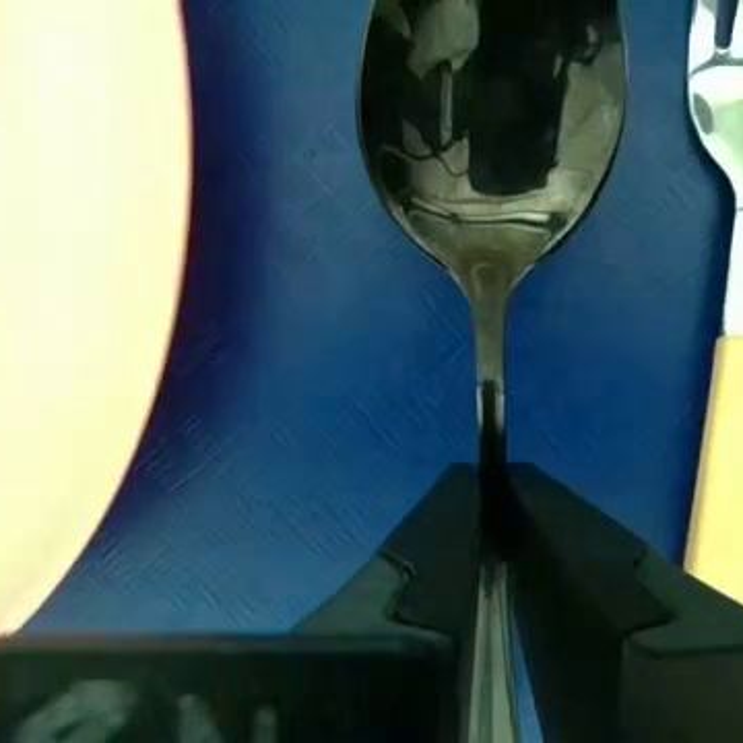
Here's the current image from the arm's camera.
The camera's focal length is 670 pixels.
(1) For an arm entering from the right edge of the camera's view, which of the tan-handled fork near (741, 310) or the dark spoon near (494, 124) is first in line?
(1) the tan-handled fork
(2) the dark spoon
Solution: 1
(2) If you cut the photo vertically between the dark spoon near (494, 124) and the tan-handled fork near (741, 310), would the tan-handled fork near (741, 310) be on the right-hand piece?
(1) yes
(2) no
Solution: 1
